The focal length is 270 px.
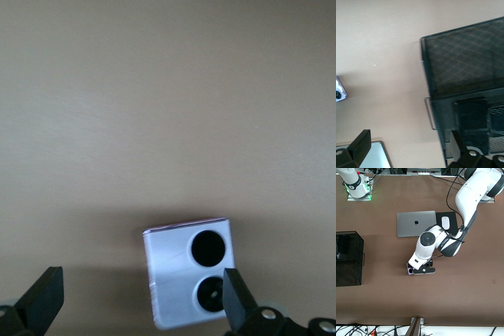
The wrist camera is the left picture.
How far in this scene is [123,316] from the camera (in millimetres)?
237

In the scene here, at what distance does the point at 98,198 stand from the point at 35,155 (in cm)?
6.6

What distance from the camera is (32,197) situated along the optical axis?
9.00 inches

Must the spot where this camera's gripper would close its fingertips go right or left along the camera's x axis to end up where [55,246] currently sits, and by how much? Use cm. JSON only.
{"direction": "left", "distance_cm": 8.3}

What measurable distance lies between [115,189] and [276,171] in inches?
6.11

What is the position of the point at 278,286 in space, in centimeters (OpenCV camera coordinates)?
(10.7, 11.4, 26.2)

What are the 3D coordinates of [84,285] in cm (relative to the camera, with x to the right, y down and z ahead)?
(-7.3, 10.3, 23.3)

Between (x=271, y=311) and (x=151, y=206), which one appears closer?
(x=271, y=311)

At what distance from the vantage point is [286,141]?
26.9cm

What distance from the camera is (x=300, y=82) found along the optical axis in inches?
10.77

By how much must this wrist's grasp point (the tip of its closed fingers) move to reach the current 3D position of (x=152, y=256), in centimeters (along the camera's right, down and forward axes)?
(0.4, 0.0, 3.1)

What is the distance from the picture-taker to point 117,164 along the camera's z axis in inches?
9.50

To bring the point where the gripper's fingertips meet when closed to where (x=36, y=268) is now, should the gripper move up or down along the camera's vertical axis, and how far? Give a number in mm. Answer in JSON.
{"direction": "down", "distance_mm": 22}

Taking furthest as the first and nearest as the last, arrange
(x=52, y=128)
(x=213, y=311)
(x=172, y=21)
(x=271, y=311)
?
1. (x=172, y=21)
2. (x=52, y=128)
3. (x=213, y=311)
4. (x=271, y=311)

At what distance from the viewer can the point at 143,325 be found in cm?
24.0

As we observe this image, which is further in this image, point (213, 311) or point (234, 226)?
point (234, 226)

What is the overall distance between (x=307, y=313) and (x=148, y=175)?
0.677 feet

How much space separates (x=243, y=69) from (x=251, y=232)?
0.515 feet

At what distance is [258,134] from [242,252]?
115 millimetres

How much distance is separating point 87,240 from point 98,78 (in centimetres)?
14.4

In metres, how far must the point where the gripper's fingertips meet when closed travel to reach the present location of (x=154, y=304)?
0.046

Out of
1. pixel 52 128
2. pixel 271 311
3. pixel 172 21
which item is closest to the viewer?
pixel 271 311

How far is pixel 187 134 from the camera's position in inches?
9.95

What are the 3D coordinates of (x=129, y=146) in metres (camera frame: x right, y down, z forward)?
(-0.034, -0.020, 0.244)

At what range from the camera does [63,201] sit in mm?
233

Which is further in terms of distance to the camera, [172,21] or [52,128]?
[172,21]

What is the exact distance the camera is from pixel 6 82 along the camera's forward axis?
229mm
